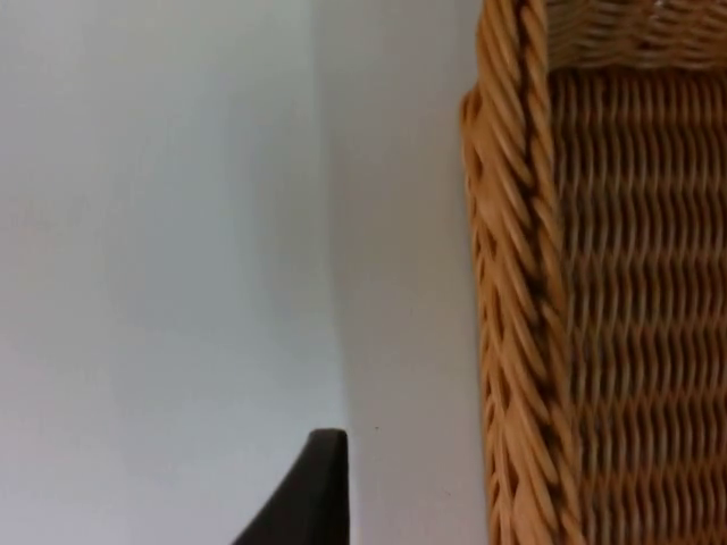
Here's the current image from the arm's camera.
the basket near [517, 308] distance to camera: 7 inches
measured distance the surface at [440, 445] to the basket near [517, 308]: 3 inches
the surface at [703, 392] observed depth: 10 inches
